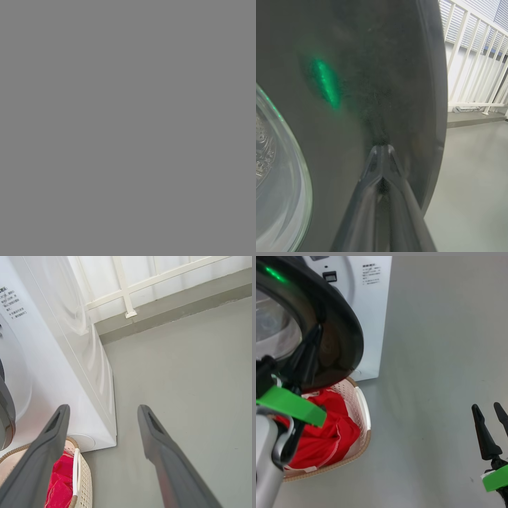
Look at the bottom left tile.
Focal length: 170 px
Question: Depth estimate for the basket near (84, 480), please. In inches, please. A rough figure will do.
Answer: approximately 16 in

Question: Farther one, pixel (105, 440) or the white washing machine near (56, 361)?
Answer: pixel (105, 440)

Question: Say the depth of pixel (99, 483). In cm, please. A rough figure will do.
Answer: approximately 49 cm

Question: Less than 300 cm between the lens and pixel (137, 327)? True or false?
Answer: true

